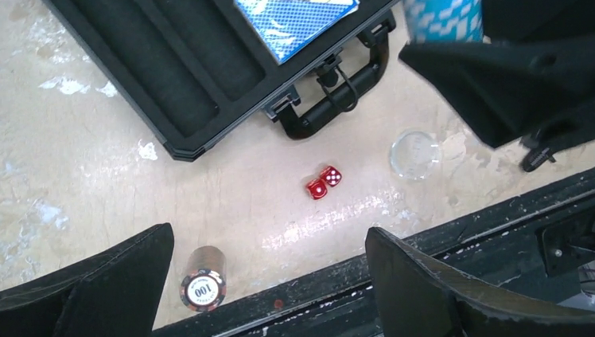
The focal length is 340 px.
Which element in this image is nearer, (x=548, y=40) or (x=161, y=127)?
(x=548, y=40)

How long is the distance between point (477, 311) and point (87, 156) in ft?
1.154

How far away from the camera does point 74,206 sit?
12.72 inches

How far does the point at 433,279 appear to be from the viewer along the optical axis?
0.087 meters

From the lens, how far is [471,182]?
43.2 cm

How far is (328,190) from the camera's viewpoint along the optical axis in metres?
0.386

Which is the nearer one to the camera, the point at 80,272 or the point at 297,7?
the point at 80,272

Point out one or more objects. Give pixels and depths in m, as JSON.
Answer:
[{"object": "beige counter", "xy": [64, 142], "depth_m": 0.316}]

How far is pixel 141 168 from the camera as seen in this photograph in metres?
0.336

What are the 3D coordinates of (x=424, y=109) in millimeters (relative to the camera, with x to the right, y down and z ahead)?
(148, -69, 407)

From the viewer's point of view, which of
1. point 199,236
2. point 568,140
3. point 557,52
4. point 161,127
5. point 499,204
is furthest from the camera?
point 499,204

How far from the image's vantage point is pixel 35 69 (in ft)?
1.002

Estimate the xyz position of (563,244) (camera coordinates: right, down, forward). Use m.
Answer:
(0.354, 0.101, 0.463)

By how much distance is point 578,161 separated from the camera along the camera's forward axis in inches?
18.53

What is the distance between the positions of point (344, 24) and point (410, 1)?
0.137 meters

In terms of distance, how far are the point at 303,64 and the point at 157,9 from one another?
13.0cm

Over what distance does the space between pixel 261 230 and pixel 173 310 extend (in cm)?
12.5

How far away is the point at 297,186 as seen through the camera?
0.377 metres
